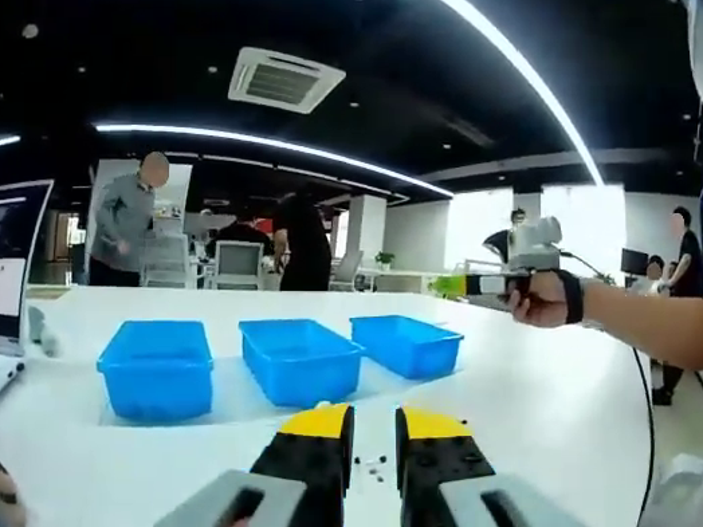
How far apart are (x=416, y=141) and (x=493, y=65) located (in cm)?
185.6

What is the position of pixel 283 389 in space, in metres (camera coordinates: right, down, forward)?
(-0.071, 0.129, 0.265)

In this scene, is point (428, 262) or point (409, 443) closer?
point (409, 443)

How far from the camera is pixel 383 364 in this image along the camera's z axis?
40.7 cm

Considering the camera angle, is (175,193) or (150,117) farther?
(175,193)

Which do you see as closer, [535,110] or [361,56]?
[361,56]

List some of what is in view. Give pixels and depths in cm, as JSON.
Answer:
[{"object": "white worktop", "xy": [548, 401], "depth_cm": 26.9}]

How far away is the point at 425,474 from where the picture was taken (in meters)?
0.058

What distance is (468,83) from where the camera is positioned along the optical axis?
2.124m

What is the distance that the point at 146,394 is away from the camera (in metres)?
0.187

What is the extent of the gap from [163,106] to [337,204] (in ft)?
13.904

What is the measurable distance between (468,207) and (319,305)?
16.403ft

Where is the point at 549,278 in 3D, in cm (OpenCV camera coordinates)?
(25.0, 1.5, 29.5)

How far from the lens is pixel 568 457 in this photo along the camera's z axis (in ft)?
0.497

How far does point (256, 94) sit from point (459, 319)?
269.7 centimetres

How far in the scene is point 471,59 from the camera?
176.0 centimetres

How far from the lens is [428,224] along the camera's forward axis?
5592 millimetres

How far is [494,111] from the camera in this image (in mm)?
2513
